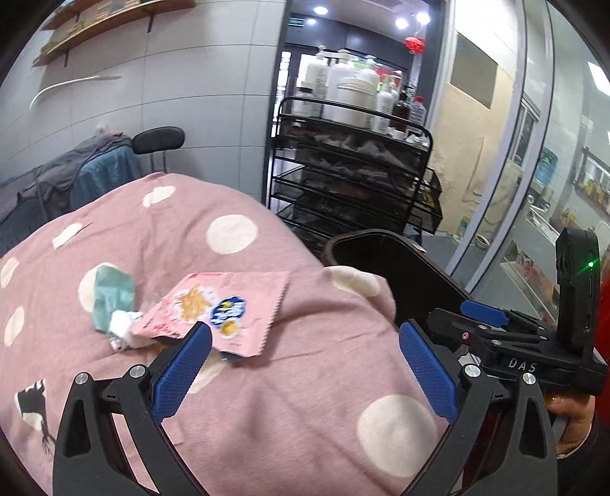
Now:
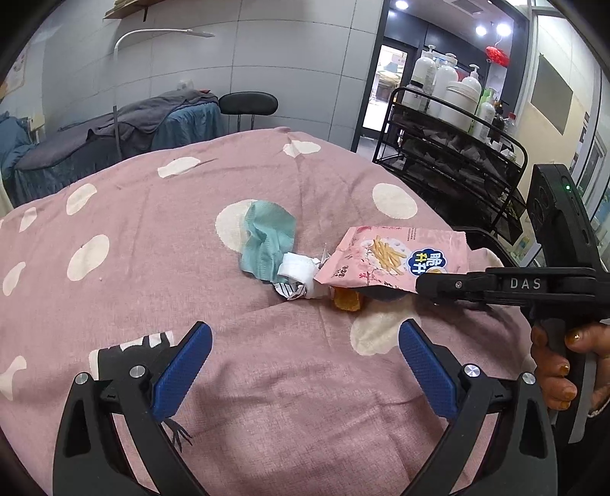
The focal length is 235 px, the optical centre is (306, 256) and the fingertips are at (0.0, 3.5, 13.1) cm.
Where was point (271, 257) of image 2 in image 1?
[108, 315]
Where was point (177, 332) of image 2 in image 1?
[49, 379]
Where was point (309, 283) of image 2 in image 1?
[127, 336]
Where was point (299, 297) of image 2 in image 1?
[125, 348]
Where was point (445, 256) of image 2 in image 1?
[246, 306]
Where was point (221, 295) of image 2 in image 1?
[77, 350]
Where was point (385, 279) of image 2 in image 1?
[178, 329]
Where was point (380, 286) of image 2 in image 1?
[169, 337]
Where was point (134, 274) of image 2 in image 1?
[35, 338]
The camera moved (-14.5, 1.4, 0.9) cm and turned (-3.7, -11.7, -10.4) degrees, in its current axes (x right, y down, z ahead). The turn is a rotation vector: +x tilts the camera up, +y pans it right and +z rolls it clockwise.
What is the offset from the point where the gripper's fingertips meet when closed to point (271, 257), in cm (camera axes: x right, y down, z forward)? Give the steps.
Match in image 1: (108, 315)
Lens distortion: too large to triangulate
Estimated depth ≈ 21.1 cm
Right of the camera = (x - centre x) · depth / focal length = (271 - 306) · 21.1 / 235 = -3.1 cm
Down from the camera = (y - centre y) · depth / focal length = (257 - 256) · 21.1 / 235 = 0.1 cm
From the fingertips = (right, down, depth) - fingertips = (-3.1, 0.1, 21.1) - (0.0, 3.5, 13.1) = (-3.1, -3.4, 8.0) cm
Is that point where the fingertips would close? no
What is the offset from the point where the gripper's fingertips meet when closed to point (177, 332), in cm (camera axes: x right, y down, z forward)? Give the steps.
Match in image 1: (49, 379)
Lens distortion: too large to triangulate
Estimated depth ≈ 12.6 cm
Right of the camera ≈ -8.1 cm
Down from the camera ≈ 4.8 cm
From the fingertips = (right, down, depth) - fingertips = (-8.1, 4.8, 12.6) - (0.0, 3.5, 13.1) = (-8.1, 1.3, -0.5) cm
Is that point where the fingertips would close? no
